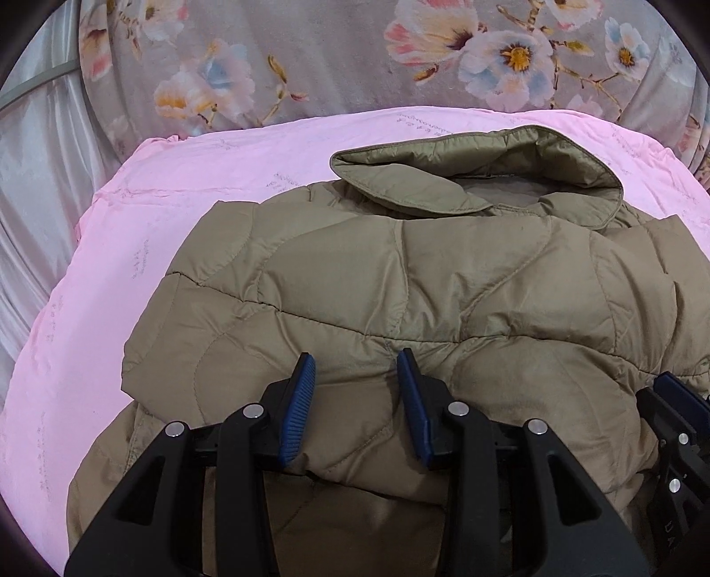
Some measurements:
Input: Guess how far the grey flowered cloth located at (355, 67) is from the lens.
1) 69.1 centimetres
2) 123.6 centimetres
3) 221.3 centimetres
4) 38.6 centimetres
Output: 4) 38.6 centimetres
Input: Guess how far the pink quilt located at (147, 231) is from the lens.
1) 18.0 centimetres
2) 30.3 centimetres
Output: 2) 30.3 centimetres
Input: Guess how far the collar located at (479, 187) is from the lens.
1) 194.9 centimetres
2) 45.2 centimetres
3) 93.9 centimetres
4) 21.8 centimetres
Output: 4) 21.8 centimetres
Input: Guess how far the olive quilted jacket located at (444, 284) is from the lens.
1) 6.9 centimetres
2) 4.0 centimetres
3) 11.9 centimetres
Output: 3) 11.9 centimetres
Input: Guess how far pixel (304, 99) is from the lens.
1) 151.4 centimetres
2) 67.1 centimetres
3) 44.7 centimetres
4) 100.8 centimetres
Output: 3) 44.7 centimetres
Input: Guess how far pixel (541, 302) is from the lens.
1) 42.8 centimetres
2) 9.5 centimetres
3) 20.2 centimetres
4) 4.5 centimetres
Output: 2) 9.5 centimetres
